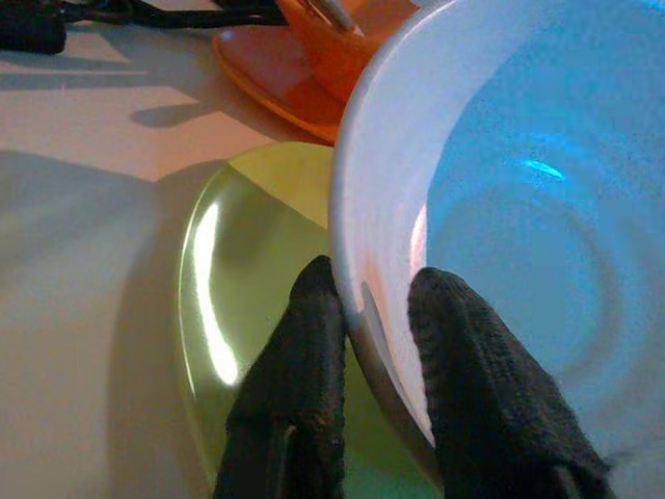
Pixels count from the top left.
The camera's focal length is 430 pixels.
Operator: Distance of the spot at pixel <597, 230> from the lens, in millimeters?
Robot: 151 mm
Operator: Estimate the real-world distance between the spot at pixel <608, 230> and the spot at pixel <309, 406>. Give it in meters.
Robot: 0.139 m
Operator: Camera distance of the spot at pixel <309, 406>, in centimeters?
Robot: 6.1 cm
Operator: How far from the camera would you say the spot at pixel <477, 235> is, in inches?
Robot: 5.6 in
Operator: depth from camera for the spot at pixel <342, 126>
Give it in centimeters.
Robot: 8.6 cm
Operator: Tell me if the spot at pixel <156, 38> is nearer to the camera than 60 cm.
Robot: yep
